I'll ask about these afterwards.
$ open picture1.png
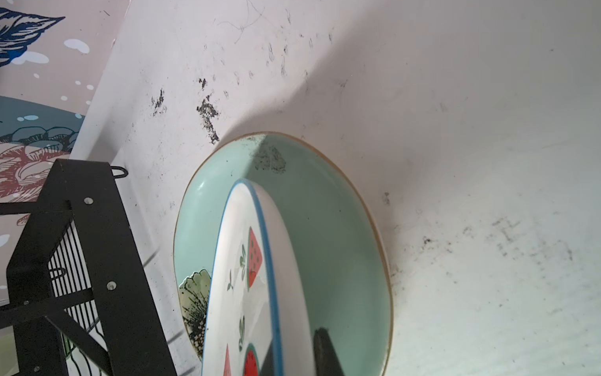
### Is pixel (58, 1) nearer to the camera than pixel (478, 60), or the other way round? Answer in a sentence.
Of pixel (478, 60) and pixel (58, 1), the lower depth value goes to pixel (478, 60).

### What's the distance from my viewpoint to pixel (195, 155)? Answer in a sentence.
In this image, the depth of pixel (195, 155) is roughly 280 millimeters.

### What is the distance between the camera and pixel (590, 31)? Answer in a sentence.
The camera sees pixel (590, 31) at a depth of 126 millimeters.

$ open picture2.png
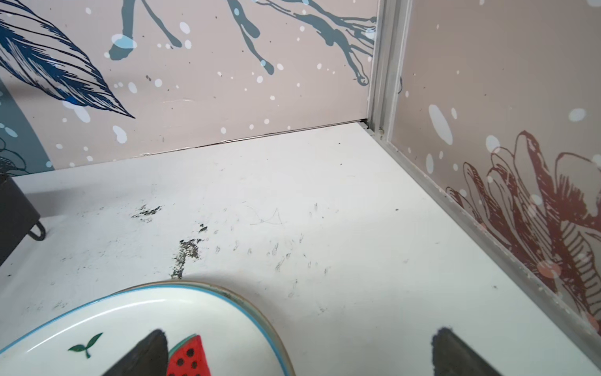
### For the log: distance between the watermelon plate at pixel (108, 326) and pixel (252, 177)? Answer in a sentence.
The segment joining the watermelon plate at pixel (108, 326) and pixel (252, 177) has a length of 220 millimeters.

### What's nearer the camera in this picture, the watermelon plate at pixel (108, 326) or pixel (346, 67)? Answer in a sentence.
Of the watermelon plate at pixel (108, 326) and pixel (346, 67), the camera is closer to the watermelon plate at pixel (108, 326).

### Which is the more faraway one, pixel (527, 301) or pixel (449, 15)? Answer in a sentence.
Out of pixel (527, 301) and pixel (449, 15), the one further from the camera is pixel (449, 15).

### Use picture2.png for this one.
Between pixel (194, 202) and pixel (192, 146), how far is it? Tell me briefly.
Straight-line distance, pixel (192, 146) to pixel (194, 202): 179 millimeters.

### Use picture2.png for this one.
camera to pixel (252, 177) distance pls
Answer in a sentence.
The estimated depth of pixel (252, 177) from the camera is 367 millimeters.

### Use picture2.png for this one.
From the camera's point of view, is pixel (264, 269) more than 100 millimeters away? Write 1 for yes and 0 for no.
1

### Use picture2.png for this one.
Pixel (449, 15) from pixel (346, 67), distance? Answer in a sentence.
The 3D distance between pixel (449, 15) and pixel (346, 67) comes to 177 millimeters.

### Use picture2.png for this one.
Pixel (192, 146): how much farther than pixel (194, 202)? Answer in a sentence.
Pixel (192, 146) is more remote from the camera than pixel (194, 202) by 144 millimeters.

